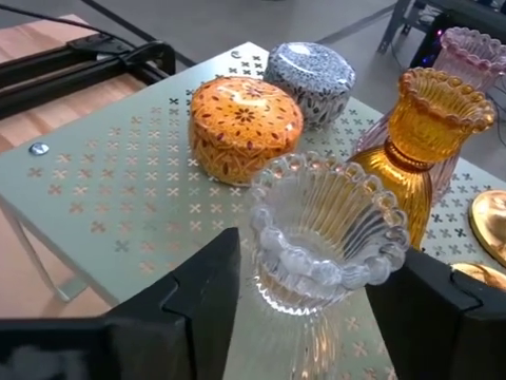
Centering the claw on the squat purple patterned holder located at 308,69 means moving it 0 inches right and 2 inches up.
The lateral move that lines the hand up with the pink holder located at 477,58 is 4 inches right.
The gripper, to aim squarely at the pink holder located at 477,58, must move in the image up.
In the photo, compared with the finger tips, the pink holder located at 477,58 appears higher.
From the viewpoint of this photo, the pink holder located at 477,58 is 7 inches away.
